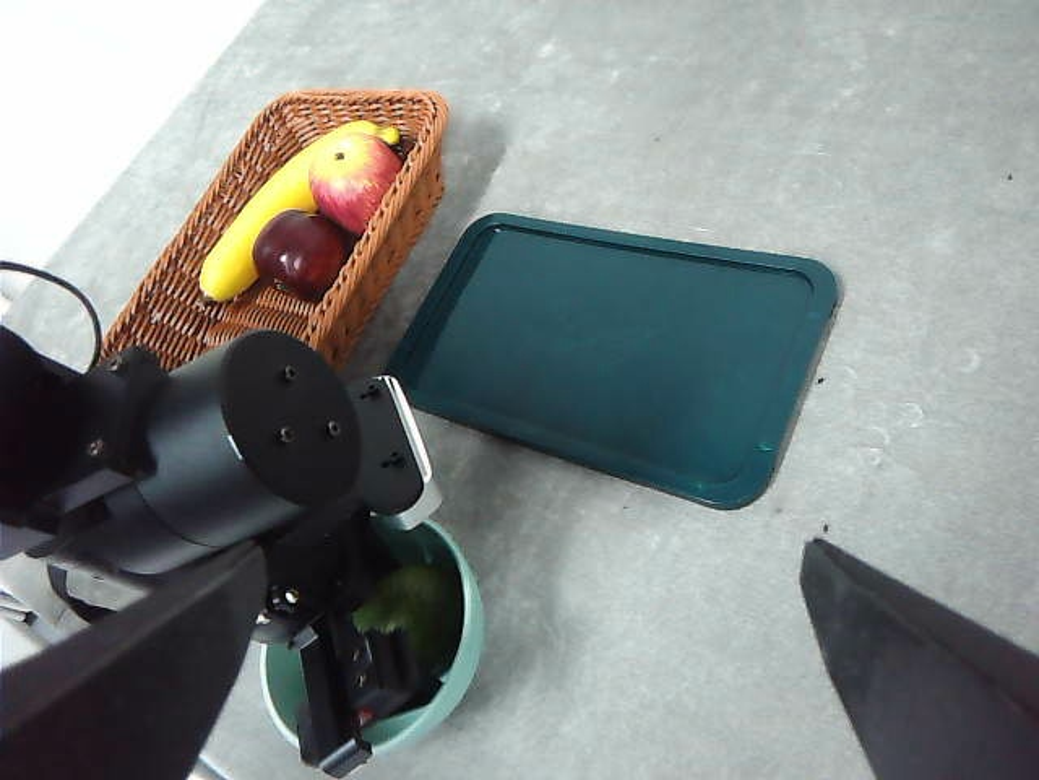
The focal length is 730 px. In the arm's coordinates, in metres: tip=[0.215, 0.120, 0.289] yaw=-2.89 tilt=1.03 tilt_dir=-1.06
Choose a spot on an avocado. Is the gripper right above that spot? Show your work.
Avocado: pixel (414, 598)
Spot straight below the gripper: (757, 772)
Gap right in the image ≈ -0.140 m
Gap up in the image ≈ 0.071 m
Image right, in the arm's axes = (cos(yaw), sin(yaw)) = (cos(-2.89), sin(-2.89)) = (-0.969, -0.249)
Image up, in the arm's axes = (-sin(yaw), cos(yaw)) = (0.249, -0.969)
Move = gap right * image right + gap up * image up = -0.140 * (-0.969, -0.249) + 0.071 * (0.249, -0.969) = (0.153, -0.034) m
New position = tip + move = (0.215, 0.120) + (0.153, -0.034) = (0.368, 0.086) m
Length of the move = sqrt(0.153^2 + (-0.034)^2) = 0.157 m
Lined up (within 0.02 m)? 0.157 >= 0.02, so no
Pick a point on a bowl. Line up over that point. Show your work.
Bowl: pixel (463, 644)
Spot straight below the gripper: (757, 772)
Gap right in the image ≈ -0.112 m
Gap up in the image ≈ 0.047 m
Image right, in the arm's axes = (cos(yaw), sin(yaw)) = (cos(-2.89), sin(-2.89)) = (-0.969, -0.249)
Image up, in the arm's axes = (-sin(yaw), cos(yaw)) = (0.249, -0.969)
Move = gap right * image right + gap up * image up = -0.112 * (-0.969, -0.249) + 0.047 * (0.249, -0.969) = (0.120, -0.018) m
New position = tip + move = (0.215, 0.120) + (0.120, -0.018) = (0.335, 0.102) m
Length of the move = sqrt(0.120^2 + (-0.018)^2) = 0.121 m
Lined up to begin with (within 0.02 m)? 0.121 >= 0.02, so no
